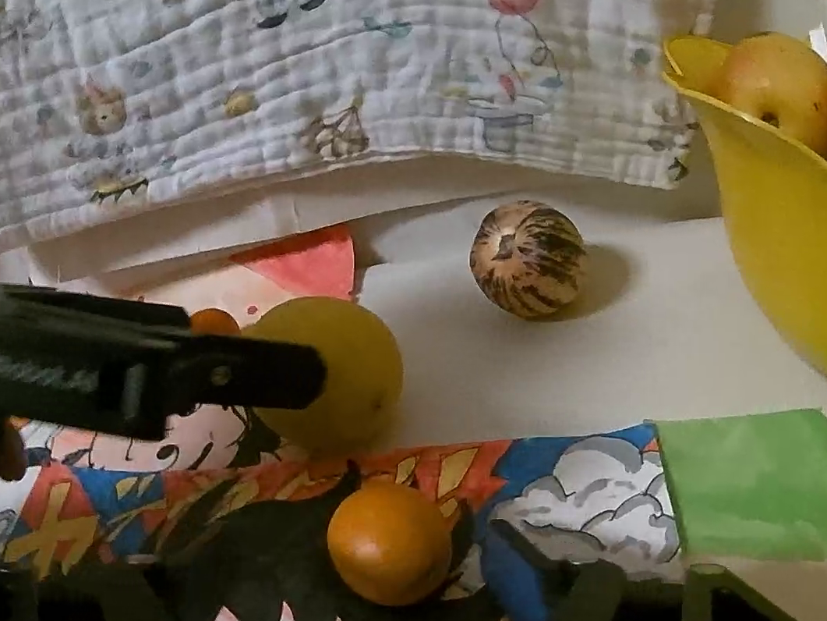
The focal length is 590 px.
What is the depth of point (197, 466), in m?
0.24
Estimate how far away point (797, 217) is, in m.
0.12
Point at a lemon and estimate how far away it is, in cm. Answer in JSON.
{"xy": [355, 344], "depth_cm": 19.6}
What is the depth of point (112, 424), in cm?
10.9
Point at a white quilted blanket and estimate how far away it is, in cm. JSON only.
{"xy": [69, 44], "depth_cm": 23.5}
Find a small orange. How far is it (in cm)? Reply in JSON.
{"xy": [390, 541], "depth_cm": 14.7}
